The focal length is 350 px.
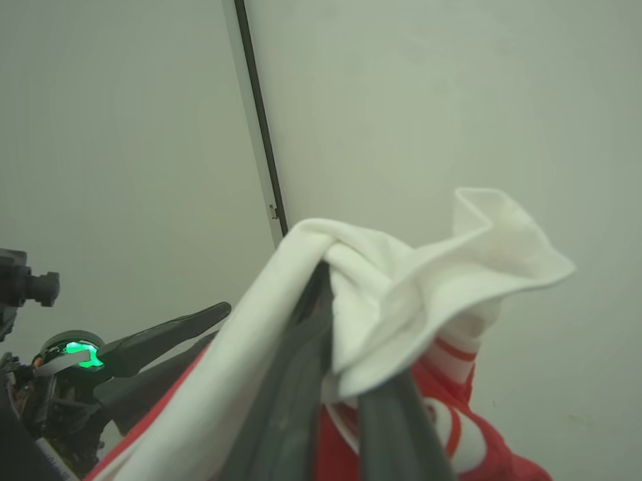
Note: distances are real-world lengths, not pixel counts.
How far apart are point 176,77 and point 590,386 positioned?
0.829 metres

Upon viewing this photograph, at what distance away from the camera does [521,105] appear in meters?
0.416

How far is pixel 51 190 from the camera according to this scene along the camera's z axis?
673 mm

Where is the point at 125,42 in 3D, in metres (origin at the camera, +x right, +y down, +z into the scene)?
(-0.333, -0.339, 0.645)

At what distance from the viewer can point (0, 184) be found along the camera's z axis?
2.162ft

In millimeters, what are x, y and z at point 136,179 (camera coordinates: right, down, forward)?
(-340, -113, 690)

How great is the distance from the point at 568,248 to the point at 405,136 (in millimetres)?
277

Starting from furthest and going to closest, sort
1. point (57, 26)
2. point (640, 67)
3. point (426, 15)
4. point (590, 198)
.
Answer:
point (57, 26) → point (426, 15) → point (590, 198) → point (640, 67)

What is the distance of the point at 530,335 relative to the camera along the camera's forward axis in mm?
480

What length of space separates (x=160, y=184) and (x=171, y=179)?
0.023 metres

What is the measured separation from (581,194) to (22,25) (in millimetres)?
882

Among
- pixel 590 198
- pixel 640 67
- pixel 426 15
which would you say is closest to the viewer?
pixel 640 67

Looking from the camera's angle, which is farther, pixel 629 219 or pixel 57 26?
pixel 57 26

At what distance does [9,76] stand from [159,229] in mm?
342

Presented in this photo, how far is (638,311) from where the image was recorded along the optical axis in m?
0.362

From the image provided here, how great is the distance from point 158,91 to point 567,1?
24.88 inches

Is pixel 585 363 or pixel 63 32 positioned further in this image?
pixel 63 32

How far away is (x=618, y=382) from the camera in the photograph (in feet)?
1.298

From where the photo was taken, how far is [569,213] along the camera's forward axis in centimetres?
40.1

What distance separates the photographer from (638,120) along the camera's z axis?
32.6cm

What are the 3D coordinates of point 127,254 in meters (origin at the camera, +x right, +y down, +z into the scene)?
(-0.372, 0.028, 0.711)

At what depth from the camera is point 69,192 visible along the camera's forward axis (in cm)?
67.7

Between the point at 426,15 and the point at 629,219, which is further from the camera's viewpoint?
the point at 426,15
